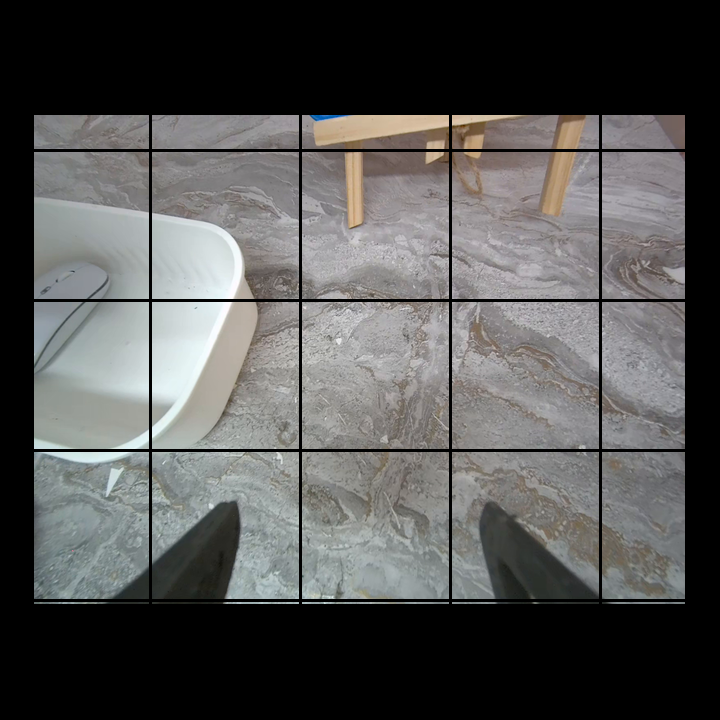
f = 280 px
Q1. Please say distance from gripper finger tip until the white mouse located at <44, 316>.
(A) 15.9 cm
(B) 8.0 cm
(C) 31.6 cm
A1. C

